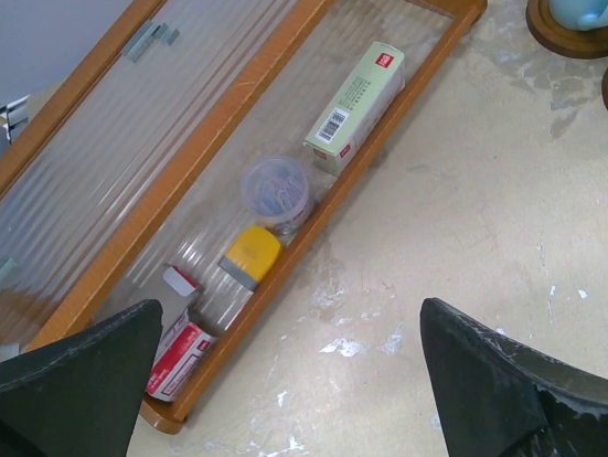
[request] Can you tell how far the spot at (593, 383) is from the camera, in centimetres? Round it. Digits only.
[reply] 7
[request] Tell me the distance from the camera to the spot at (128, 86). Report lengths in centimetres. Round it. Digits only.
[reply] 32
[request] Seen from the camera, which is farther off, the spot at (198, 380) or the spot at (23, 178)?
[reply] spot at (198, 380)
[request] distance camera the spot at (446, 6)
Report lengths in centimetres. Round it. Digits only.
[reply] 43
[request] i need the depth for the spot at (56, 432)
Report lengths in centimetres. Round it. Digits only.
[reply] 9
